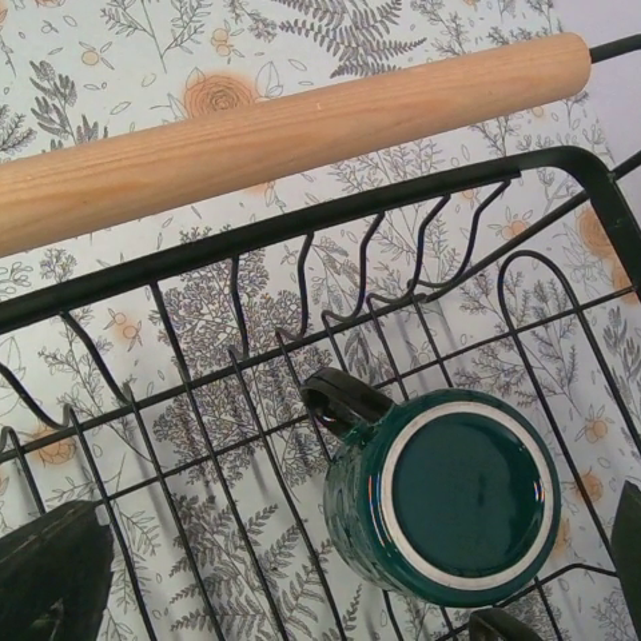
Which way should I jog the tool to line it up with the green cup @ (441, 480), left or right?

right

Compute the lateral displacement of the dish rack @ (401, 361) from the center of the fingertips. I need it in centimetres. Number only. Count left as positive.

-1.4

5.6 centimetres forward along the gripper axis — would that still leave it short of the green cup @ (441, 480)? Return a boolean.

True

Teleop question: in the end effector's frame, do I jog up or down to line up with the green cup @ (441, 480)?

down

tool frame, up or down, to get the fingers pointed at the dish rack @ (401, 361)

down

